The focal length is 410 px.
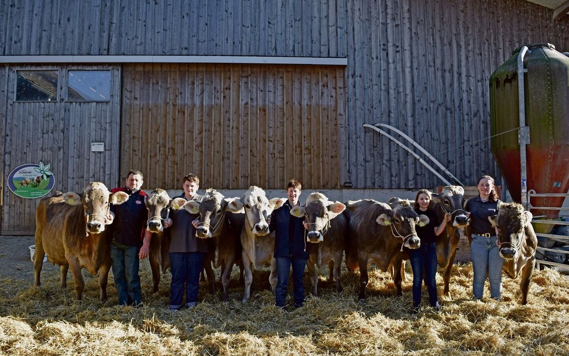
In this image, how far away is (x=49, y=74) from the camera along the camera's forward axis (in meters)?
11.3

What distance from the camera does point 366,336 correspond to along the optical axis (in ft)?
14.3

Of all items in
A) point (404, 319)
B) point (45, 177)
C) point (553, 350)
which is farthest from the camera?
point (45, 177)

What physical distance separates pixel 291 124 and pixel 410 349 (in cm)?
792

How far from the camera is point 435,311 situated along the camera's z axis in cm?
518

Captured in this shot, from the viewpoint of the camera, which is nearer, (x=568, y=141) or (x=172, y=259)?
(x=172, y=259)

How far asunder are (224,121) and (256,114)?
917mm

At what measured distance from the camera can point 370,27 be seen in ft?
38.5

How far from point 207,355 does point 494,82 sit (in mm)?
8962

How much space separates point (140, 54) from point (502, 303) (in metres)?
10.3

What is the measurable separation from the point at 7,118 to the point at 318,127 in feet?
28.1

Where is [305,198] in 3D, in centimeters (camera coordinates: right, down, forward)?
(58, 57, 1127)

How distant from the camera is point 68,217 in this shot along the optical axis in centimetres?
582

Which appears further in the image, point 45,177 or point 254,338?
point 45,177

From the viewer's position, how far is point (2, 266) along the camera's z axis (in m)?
8.40

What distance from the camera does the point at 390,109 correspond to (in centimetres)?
1154

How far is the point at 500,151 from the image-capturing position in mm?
9422

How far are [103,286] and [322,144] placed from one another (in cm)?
714

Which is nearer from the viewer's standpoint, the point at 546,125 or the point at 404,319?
the point at 404,319

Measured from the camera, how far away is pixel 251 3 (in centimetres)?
1146

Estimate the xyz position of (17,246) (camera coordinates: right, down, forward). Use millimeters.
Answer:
(-6648, 1711, 10148)

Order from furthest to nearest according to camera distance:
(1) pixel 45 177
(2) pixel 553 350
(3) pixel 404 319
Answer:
(1) pixel 45 177 → (3) pixel 404 319 → (2) pixel 553 350

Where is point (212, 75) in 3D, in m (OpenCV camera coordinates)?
(-2.01, -2.86, 11.38)
